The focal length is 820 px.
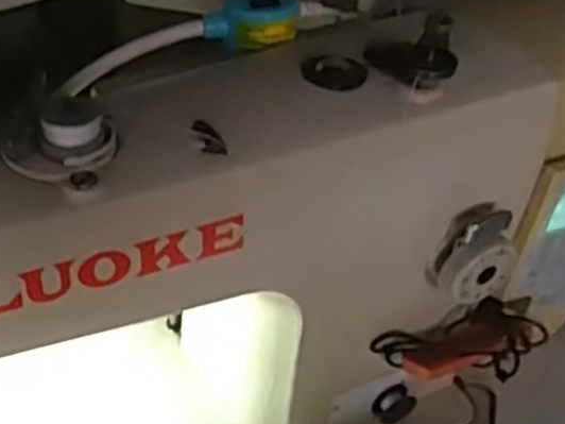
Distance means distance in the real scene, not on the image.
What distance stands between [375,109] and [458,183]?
0.214 feet

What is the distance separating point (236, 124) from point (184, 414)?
22.1 cm

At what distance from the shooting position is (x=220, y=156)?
361mm

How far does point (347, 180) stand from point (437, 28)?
74 mm

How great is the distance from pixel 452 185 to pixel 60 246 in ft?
0.676

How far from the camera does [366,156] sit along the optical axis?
39.8 cm

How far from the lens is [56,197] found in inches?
12.92

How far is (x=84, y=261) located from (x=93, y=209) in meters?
0.023

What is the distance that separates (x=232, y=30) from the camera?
45.8 cm

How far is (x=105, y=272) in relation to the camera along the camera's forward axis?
345 mm

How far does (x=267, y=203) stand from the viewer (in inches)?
14.88

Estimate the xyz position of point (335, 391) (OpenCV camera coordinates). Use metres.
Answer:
(0.029, 0.106, 0.494)

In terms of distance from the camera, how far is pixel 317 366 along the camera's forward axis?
0.469 meters

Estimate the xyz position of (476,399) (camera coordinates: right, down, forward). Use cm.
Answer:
(12.0, 12.2, 56.2)

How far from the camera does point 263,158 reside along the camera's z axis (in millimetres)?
368

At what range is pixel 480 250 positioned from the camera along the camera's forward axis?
17.38 inches

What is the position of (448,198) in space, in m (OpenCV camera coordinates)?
(0.079, -0.005, 0.445)
